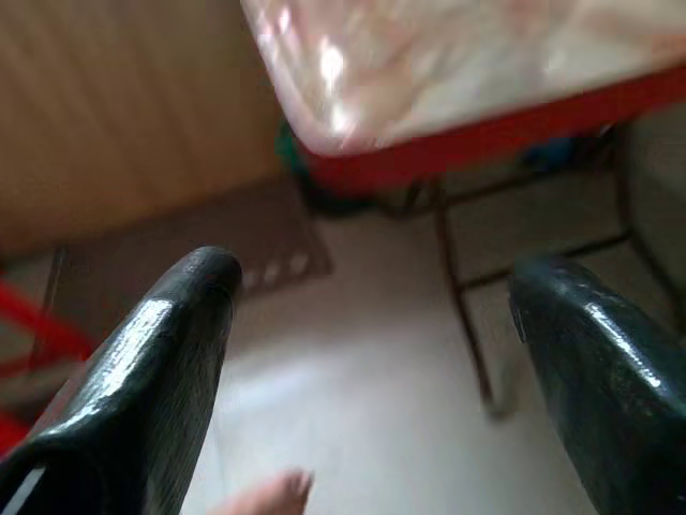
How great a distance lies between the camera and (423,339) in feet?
2.932

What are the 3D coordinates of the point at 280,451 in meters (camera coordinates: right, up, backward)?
(-0.117, -0.349, -0.806)

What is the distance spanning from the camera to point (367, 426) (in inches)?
31.97

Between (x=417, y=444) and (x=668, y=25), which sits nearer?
(x=668, y=25)

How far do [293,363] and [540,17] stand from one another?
791mm

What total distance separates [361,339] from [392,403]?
145 mm

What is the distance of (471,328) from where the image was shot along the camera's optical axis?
2.915 feet

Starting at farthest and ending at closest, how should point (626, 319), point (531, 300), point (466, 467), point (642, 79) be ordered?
point (466, 467) > point (642, 79) > point (531, 300) > point (626, 319)

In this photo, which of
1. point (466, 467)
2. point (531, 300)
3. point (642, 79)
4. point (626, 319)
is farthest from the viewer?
point (466, 467)

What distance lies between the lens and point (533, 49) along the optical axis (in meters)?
0.188

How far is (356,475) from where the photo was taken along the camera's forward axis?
0.771 m

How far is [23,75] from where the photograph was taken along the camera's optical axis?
984 mm

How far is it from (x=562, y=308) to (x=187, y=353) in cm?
6.5

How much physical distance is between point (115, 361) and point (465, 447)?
82.7 cm

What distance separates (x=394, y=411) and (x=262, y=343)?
310 mm

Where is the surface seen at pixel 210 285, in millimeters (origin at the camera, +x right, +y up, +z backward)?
(-26, -5, -85)

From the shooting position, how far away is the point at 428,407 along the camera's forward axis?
32.24 inches

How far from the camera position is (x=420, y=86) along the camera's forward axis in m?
0.190

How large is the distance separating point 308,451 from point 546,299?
2.622 ft

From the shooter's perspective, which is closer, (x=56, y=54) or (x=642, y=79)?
(x=642, y=79)

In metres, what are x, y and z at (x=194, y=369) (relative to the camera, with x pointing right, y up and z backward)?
(-0.024, -0.018, -0.072)

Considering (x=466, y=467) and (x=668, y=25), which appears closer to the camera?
(x=668, y=25)

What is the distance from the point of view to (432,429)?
31.46 inches
